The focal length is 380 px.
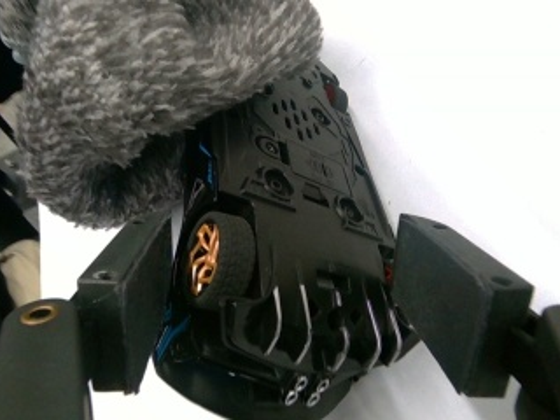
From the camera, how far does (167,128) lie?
0.324 ft

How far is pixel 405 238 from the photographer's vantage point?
0.09m

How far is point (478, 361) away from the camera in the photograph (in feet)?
0.23

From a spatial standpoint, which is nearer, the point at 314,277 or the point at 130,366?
the point at 130,366

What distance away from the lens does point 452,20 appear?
0.660ft

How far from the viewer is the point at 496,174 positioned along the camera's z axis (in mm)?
152

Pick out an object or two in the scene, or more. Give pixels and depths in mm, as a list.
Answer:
- gold-spoked wheel [214,254]: 79 mm
- car [303,202]: 99 mm
- cloth [139,97]: 90 mm

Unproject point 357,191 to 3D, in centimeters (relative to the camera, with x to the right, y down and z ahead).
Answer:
(2.5, -0.6, 12.5)

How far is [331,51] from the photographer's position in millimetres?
208

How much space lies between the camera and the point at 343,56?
0.670 feet

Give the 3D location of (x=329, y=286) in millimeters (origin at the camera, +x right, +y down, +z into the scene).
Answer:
(12, 18, 91)

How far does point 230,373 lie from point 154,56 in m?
0.07

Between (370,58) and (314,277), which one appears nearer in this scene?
(314,277)

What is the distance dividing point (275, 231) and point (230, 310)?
0.86 inches

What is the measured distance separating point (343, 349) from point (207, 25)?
88 mm

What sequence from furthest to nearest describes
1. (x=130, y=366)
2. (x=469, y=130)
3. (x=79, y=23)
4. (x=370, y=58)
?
(x=370, y=58) > (x=469, y=130) > (x=79, y=23) > (x=130, y=366)

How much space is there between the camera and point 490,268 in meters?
0.07

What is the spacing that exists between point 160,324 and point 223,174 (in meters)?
0.04
